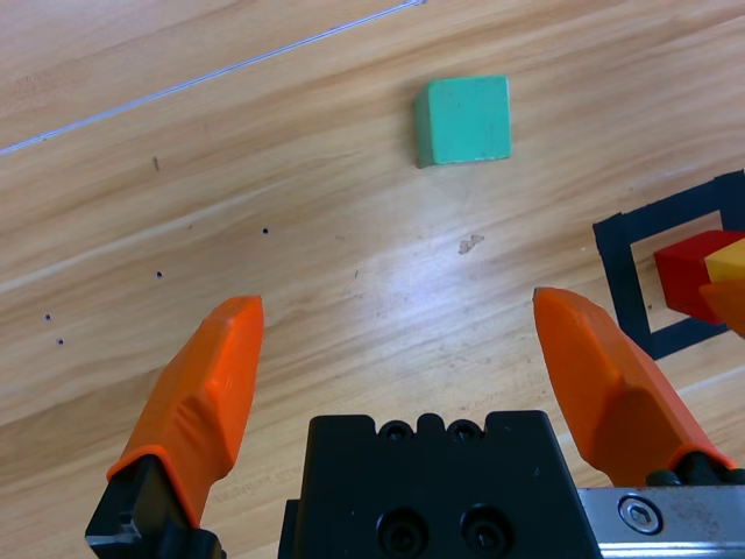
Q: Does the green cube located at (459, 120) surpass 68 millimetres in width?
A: no
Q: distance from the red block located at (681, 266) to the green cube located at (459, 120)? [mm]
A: 164 millimetres
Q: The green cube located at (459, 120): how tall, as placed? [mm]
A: 41 millimetres
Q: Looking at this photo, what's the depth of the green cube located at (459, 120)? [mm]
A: 225 millimetres
